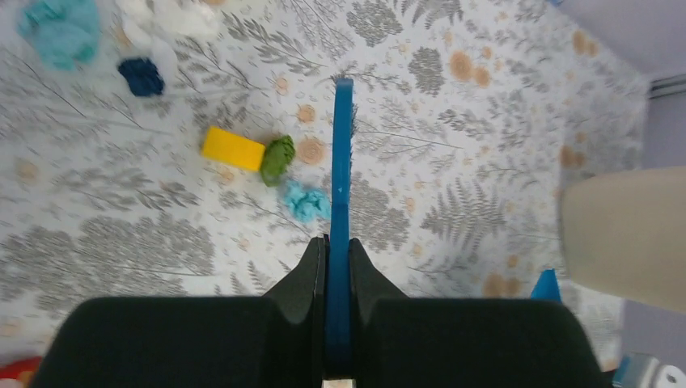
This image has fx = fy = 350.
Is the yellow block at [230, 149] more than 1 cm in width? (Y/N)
Y
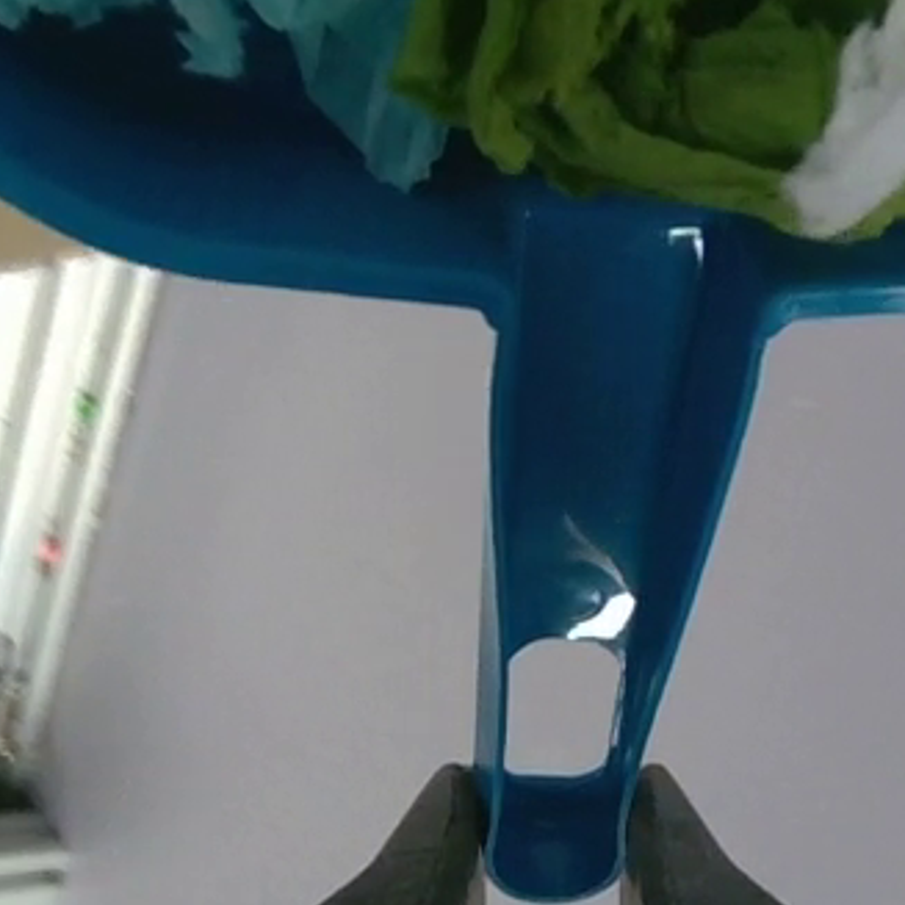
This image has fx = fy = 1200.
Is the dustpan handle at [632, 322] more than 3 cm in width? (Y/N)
N
